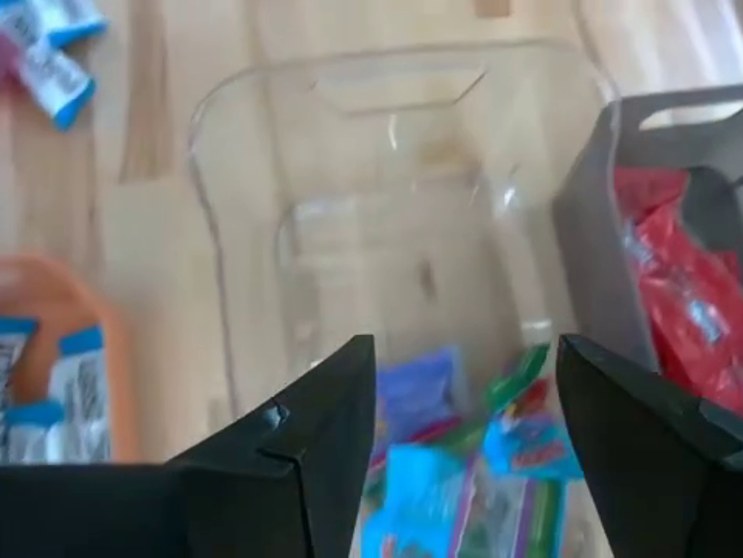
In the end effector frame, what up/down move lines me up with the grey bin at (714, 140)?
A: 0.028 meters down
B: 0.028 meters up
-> B
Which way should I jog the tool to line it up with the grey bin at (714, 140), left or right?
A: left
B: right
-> B
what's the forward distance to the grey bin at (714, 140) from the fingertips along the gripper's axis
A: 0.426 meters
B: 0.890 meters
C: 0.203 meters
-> C
